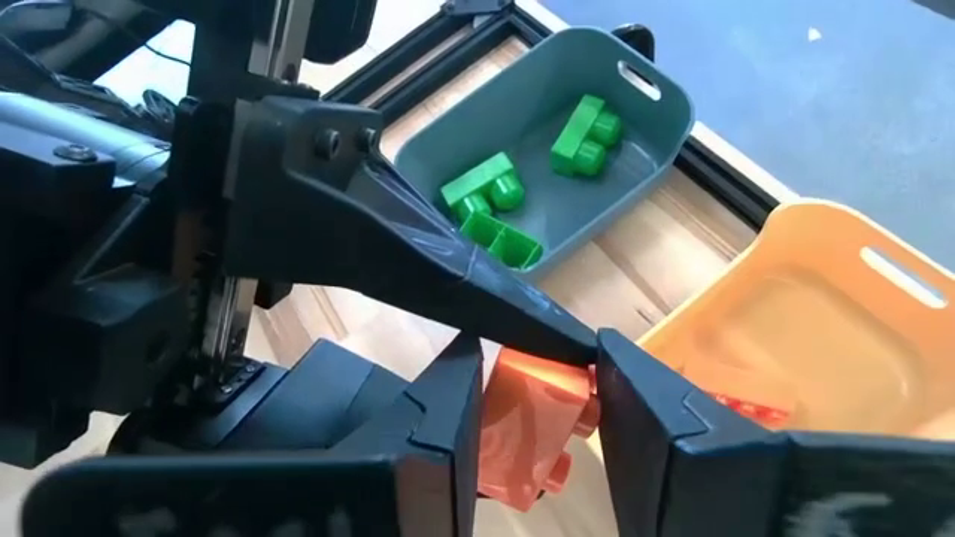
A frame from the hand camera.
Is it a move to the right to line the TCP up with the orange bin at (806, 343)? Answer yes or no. Yes
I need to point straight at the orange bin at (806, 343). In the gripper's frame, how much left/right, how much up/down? 20.2 cm to the right and 10.2 cm down
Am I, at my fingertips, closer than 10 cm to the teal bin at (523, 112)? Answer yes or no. No
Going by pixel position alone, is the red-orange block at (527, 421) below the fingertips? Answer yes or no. Yes
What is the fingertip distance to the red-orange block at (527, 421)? 1.6 cm
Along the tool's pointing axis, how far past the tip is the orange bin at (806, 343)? 18.6 cm
